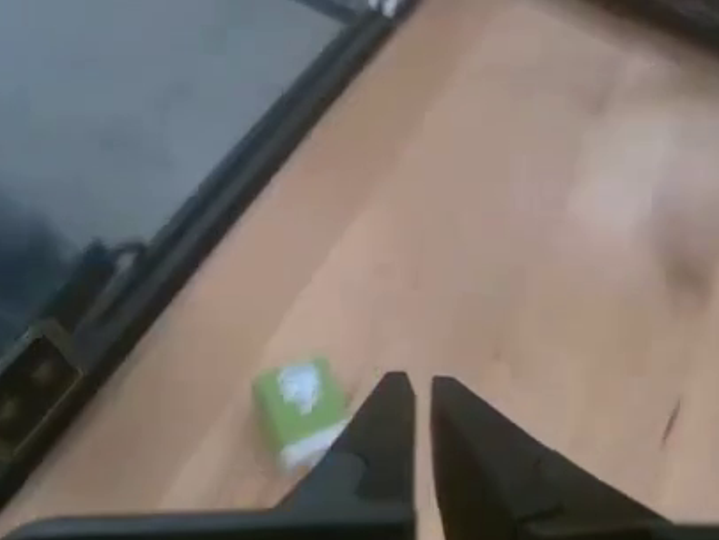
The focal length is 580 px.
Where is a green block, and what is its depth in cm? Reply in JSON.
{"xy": [300, 397], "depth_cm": 21.6}
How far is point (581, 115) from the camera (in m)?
0.353
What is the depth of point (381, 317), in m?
0.273
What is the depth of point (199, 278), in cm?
27.1
